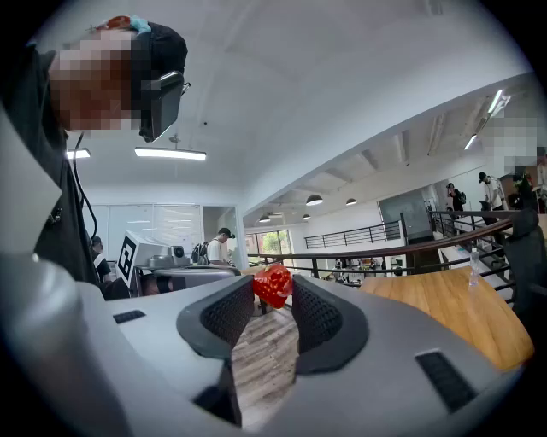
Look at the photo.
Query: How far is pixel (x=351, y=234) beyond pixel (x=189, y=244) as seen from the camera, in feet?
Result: Roughly 7.7 ft.
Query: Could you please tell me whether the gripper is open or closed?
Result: It's nearly closed, holding a red object.
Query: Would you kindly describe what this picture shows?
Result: A gripper with black fingers holds a red, strawberry-like object in a bright, white-walled indoor space with railings, a wooden table and several people around.
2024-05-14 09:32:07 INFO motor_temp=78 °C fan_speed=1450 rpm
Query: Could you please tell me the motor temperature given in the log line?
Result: 78 °C
